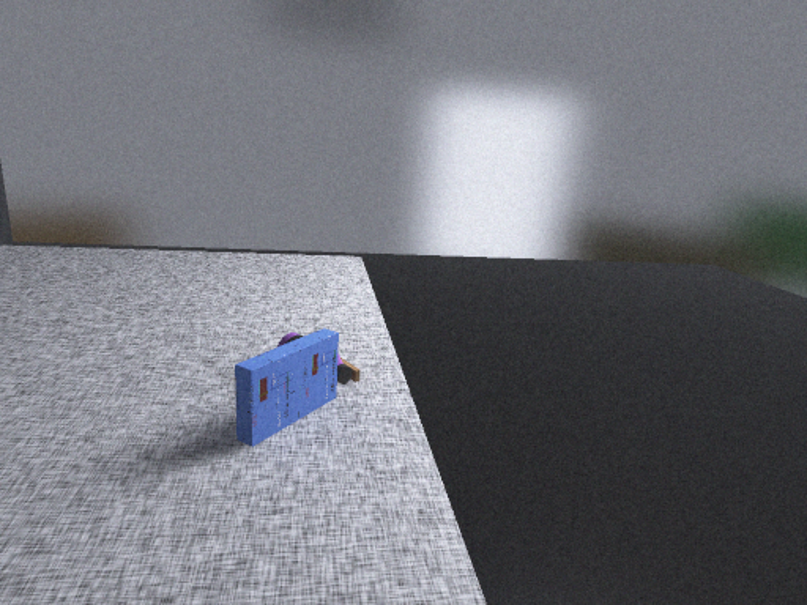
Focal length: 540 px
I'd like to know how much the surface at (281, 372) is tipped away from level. Roughly 90°.
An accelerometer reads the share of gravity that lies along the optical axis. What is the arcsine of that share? Roughly 18°.
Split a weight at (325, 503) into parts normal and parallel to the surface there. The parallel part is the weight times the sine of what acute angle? Roughly 0°.
